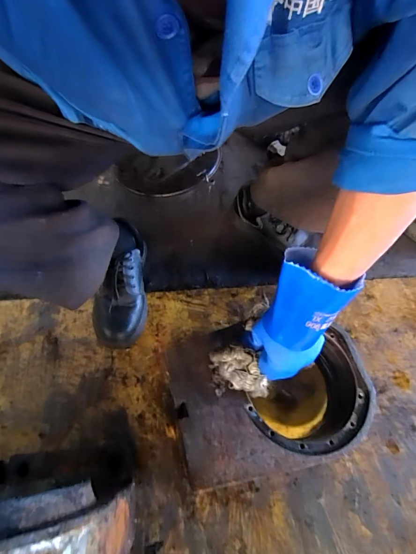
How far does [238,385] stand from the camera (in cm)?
44.3

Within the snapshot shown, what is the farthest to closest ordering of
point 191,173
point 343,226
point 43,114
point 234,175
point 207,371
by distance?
point 234,175 → point 191,173 → point 207,371 → point 43,114 → point 343,226

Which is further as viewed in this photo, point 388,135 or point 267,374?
point 267,374

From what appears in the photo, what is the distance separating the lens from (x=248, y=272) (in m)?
0.695

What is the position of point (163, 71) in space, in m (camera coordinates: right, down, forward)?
(-0.039, -0.179, 0.262)

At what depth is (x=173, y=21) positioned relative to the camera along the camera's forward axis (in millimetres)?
235

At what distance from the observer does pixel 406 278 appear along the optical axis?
2.247ft

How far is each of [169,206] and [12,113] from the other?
0.445 metres

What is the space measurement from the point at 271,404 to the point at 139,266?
371 millimetres

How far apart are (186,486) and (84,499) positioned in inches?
9.39

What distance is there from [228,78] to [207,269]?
0.512 m

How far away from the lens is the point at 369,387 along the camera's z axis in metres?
0.475

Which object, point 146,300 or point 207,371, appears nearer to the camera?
point 207,371

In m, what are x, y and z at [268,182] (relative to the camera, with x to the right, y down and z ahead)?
(0.115, -0.179, 0.570)

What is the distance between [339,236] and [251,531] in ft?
1.569

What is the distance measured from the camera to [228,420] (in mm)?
431

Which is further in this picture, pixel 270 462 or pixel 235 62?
pixel 270 462

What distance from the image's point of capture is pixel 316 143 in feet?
1.587

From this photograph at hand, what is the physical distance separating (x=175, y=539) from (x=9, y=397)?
0.392 metres

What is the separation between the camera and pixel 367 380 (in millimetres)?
481

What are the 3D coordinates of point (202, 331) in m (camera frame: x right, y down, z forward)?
(-0.012, 0.113, 0.631)

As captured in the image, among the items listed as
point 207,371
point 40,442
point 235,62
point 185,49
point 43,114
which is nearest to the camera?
point 235,62

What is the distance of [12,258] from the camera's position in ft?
1.267
